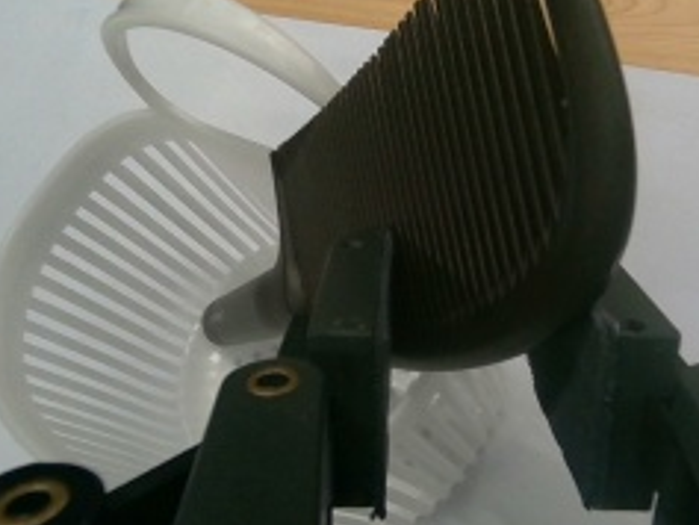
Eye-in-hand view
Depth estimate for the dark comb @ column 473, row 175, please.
roughly 8.7 cm
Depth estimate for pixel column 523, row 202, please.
roughly 7.9 cm
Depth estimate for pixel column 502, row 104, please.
roughly 8.1 cm
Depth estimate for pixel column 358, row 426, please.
roughly 7.6 cm
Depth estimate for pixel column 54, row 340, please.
roughly 20.3 cm
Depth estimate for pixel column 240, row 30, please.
roughly 12.3 cm
